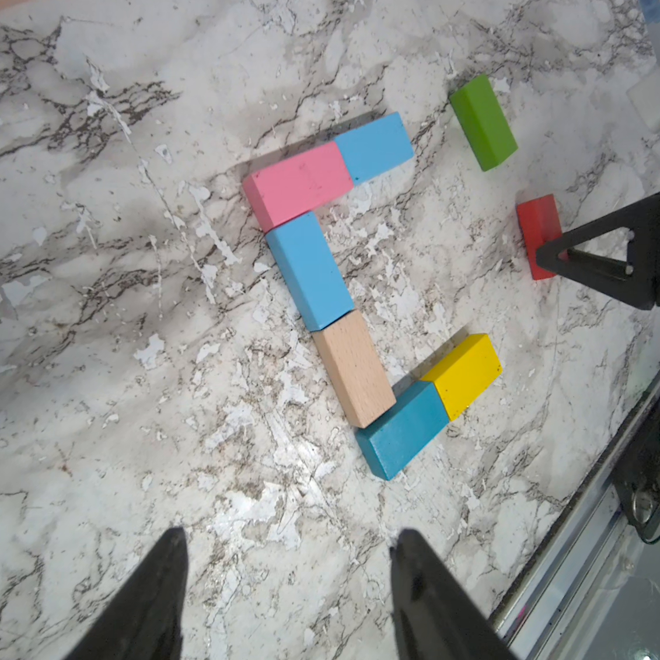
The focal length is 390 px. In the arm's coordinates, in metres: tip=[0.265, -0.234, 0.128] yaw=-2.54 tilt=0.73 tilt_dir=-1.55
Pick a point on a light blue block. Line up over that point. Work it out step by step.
Light blue block: pixel (300, 248)
Spot straight below the gripper: (187, 455)
Offset right in the image ≈ 0.055 m
Offset up in the image ≈ 0.104 m
Image right, in the arm's axes = (cos(yaw), sin(yaw)) = (cos(-2.54), sin(-2.54)) = (-0.824, -0.566)
Image up, in the arm's axes = (-sin(yaw), cos(yaw)) = (0.566, -0.824)
Move = offset right × image right + offset up × image up = 0.055 × (-0.824, -0.566) + 0.104 × (0.566, -0.824) = (0.014, -0.117) m
Goal = tip + move = (0.265, -0.234) + (0.014, -0.117) = (0.279, -0.351) m
Distance to move = √(0.014² + (-0.117)²) = 0.118 m
Lined up already (within 0.02 m)? 0.118 ≥ 0.02, so no
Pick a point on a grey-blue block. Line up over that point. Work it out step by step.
Grey-blue block: pixel (393, 440)
Spot straight below the gripper: (187, 455)
Offset right in the image ≈ 0.120 m
Offset up in the image ≈ 0.001 m
Image right, in the arm's axes = (cos(yaw), sin(yaw)) = (cos(-2.54), sin(-2.54)) = (-0.824, -0.566)
Image up, in the arm's axes = (-sin(yaw), cos(yaw)) = (0.566, -0.824)
Move = offset right × image right + offset up × image up = 0.120 × (-0.824, -0.566) + 0.001 × (0.566, -0.824) = (-0.098, -0.069) m
Goal = tip + move = (0.265, -0.234) + (-0.098, -0.069) = (0.167, -0.303) m
Distance to move = √((-0.098)² + (-0.069)²) = 0.120 m
Lined up already (within 0.02 m)? 0.120 ≥ 0.02, so no
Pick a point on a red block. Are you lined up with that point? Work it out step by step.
Red block: pixel (537, 214)
Spot straight below the gripper: (187, 455)
Offset right in the image ≈ 0.263 m
Offset up in the image ≈ 0.155 m
Image right, in the arm's axes = (cos(yaw), sin(yaw)) = (cos(-2.54), sin(-2.54)) = (-0.824, -0.566)
Image up, in the arm's axes = (-sin(yaw), cos(yaw)) = (0.566, -0.824)
Move = offset right × image right + offset up × image up = 0.263 × (-0.824, -0.566) + 0.155 × (0.566, -0.824) = (-0.129, -0.277) m
Goal = tip + move = (0.265, -0.234) + (-0.129, -0.277) = (0.136, -0.511) m
Distance to move = √((-0.129)² + (-0.277)²) = 0.306 m
Lined up (within 0.02 m)? 0.306 ≥ 0.02, so no
